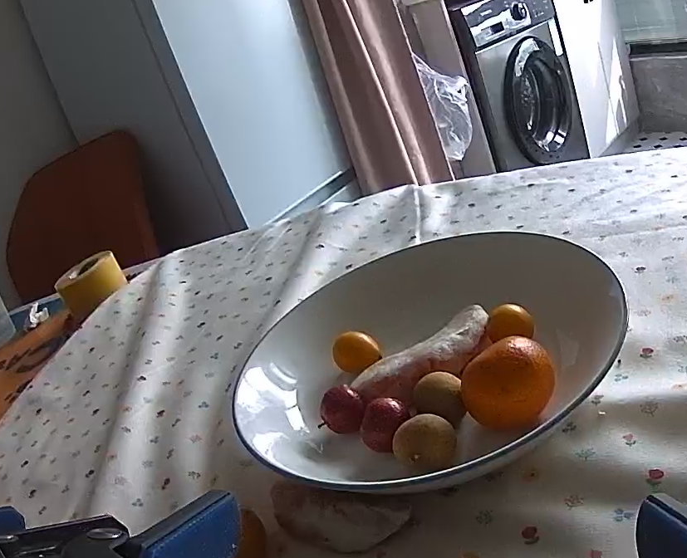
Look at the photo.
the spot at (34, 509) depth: 15 inches
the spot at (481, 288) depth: 14 inches
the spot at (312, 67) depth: 52 inches
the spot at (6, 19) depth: 50 inches
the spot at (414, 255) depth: 16 inches
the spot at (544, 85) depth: 76 inches
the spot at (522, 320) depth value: 12 inches
